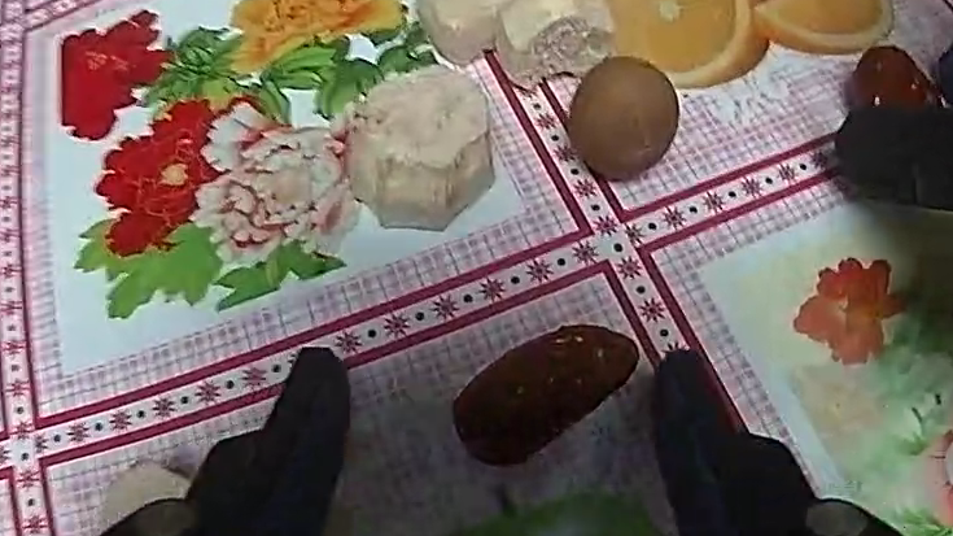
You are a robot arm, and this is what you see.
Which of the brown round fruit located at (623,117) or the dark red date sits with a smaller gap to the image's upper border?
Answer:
the brown round fruit
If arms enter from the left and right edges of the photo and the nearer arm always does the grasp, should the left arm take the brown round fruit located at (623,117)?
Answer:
no
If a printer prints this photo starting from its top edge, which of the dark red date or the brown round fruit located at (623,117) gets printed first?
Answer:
the brown round fruit
